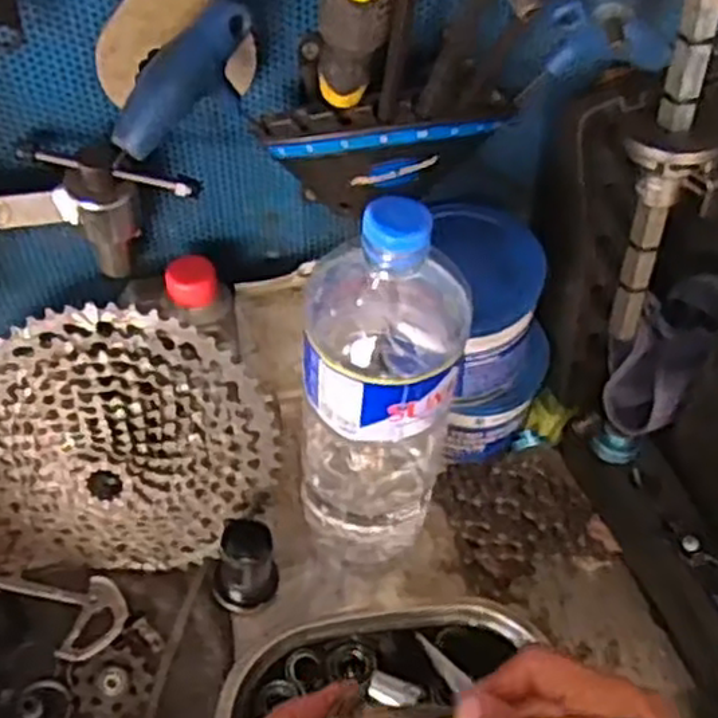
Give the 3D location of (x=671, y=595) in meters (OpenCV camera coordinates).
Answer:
(0.211, 0.159, 0.603)

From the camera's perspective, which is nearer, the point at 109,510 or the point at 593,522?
the point at 109,510

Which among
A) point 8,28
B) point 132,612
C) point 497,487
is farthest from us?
point 497,487

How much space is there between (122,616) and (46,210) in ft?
0.904

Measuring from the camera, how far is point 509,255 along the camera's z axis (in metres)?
0.571

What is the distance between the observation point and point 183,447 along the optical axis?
56.9 centimetres

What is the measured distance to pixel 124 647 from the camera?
59.4 centimetres

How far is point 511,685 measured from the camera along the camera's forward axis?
43.3 cm

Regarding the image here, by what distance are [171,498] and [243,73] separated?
26.7 cm

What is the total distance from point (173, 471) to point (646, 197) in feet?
1.111

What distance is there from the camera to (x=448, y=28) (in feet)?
1.410

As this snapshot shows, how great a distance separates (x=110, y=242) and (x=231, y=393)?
0.394 ft

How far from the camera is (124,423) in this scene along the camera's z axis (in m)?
0.553

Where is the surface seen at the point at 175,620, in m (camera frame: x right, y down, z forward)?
(-0.124, 0.177, 0.614)

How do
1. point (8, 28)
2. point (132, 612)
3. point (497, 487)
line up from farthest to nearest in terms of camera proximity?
point (497, 487) > point (132, 612) > point (8, 28)

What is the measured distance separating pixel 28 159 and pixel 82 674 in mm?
323

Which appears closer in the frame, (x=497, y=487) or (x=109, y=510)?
(x=109, y=510)

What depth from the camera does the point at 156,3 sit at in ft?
1.397

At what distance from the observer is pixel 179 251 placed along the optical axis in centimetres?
57.2

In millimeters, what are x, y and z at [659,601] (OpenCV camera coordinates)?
(207, 167, 616)

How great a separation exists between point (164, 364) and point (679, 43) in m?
0.346

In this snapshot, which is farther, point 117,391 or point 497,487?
point 497,487

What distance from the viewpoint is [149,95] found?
41.3 cm
